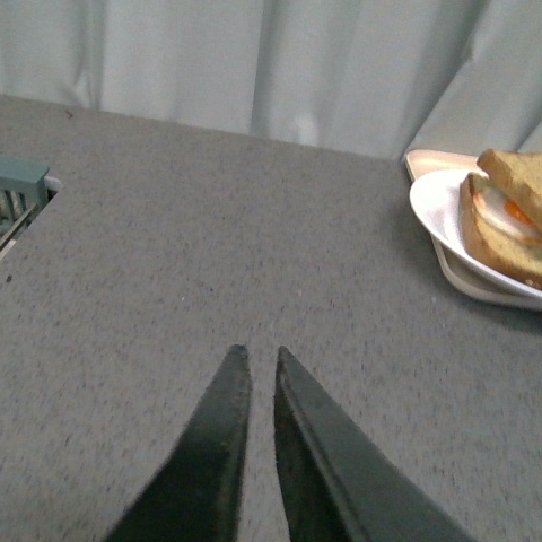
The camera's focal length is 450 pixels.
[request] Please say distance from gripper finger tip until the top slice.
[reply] 16.0 inches
